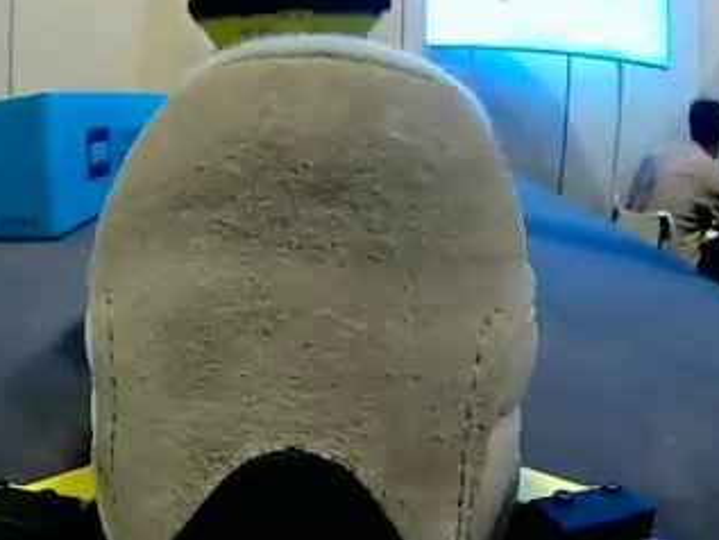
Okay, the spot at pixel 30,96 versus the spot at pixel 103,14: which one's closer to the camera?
spot at pixel 30,96
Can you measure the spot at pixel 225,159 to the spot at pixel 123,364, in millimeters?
39
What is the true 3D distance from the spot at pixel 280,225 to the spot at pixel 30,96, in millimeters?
408
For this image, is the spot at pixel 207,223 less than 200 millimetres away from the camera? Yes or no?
Yes.
